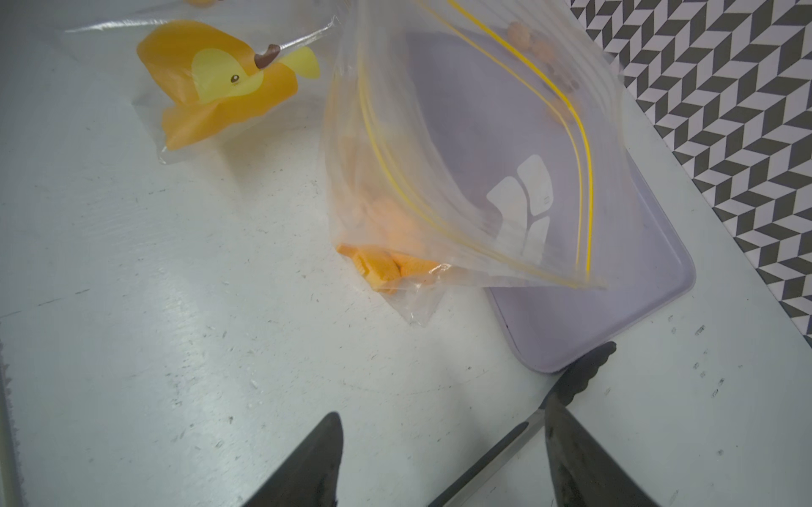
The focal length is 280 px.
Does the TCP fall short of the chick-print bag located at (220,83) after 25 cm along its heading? no
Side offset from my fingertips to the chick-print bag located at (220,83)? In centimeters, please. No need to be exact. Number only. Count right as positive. -15
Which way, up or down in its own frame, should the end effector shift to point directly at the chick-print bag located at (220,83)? up
